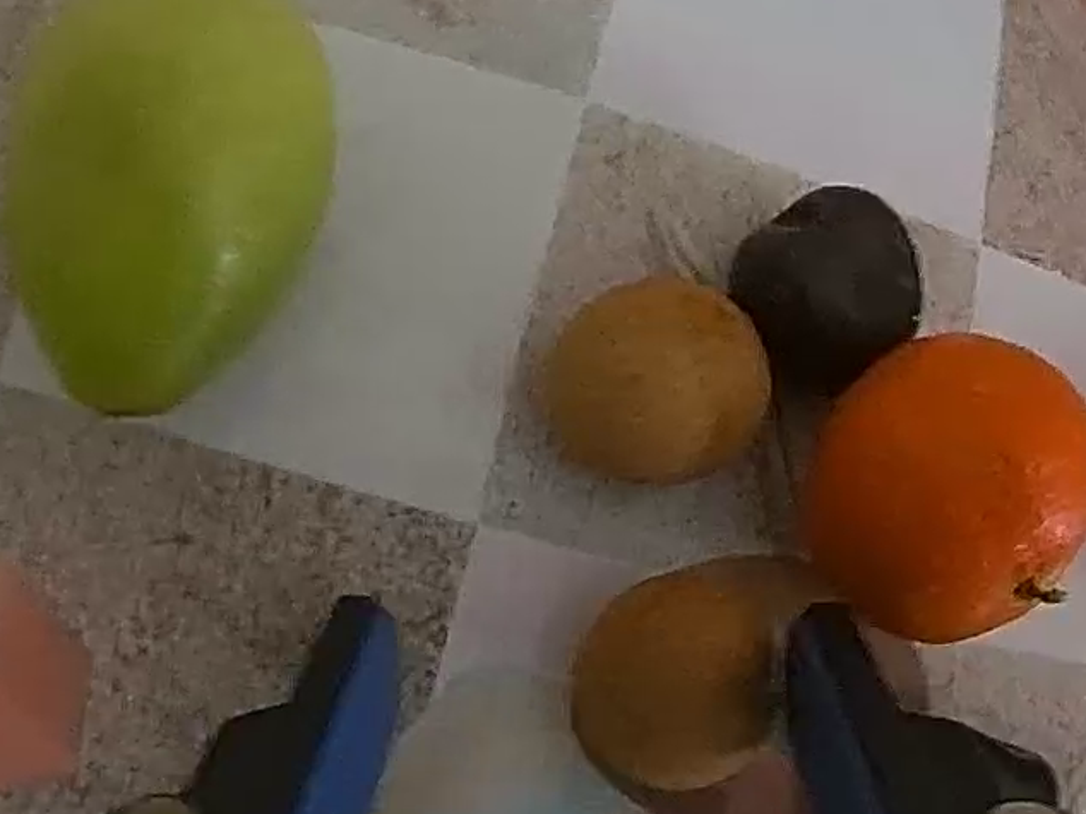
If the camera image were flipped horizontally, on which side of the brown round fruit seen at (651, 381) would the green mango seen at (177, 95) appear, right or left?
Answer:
right
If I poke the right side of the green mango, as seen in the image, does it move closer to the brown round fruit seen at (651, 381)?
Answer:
no
